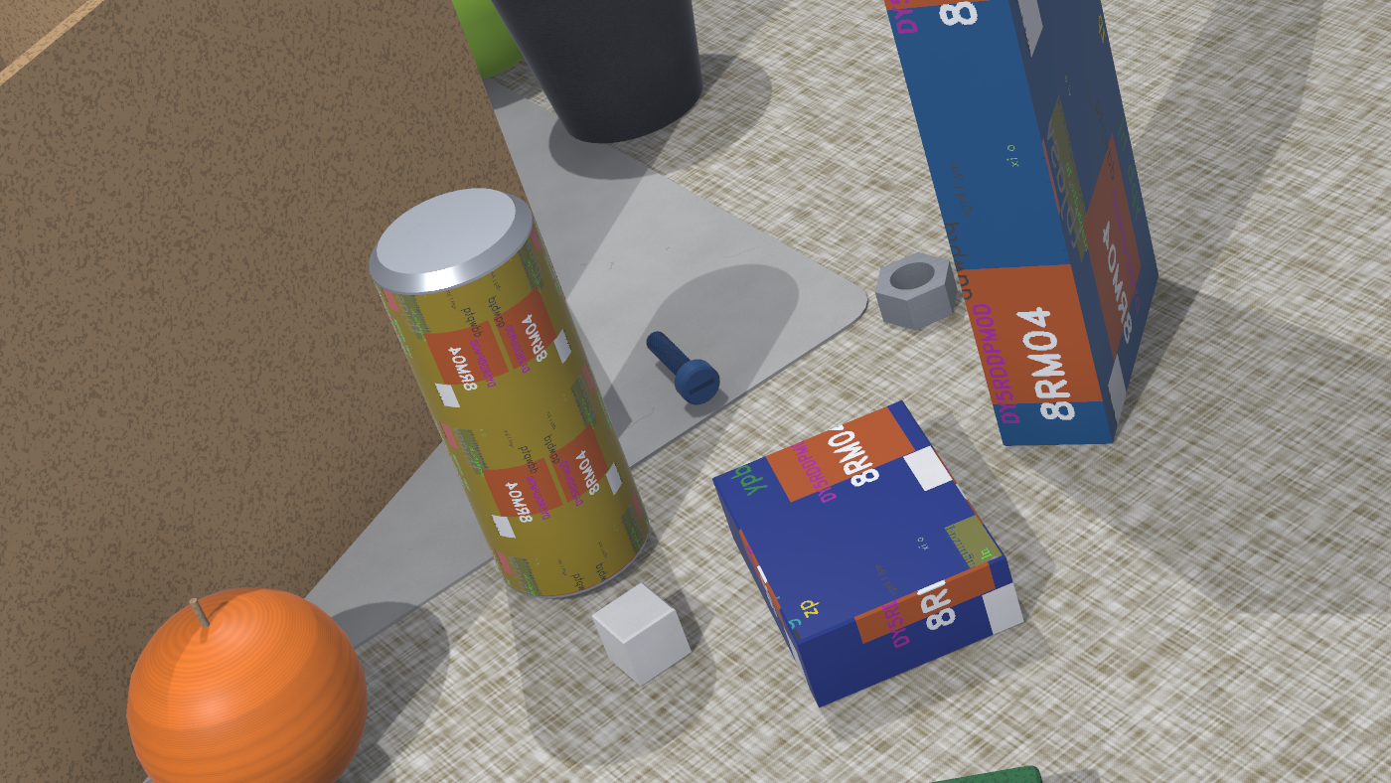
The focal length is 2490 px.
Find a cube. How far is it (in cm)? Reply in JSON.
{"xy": [641, 633], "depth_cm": 77.2}
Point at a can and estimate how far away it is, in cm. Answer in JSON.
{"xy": [511, 391], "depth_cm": 77.0}
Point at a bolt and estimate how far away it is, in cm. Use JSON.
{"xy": [687, 372], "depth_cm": 88.2}
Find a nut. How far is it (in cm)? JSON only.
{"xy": [916, 290], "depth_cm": 88.6}
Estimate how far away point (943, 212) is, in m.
0.770
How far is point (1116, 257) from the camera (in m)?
0.821
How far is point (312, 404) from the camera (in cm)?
85.7
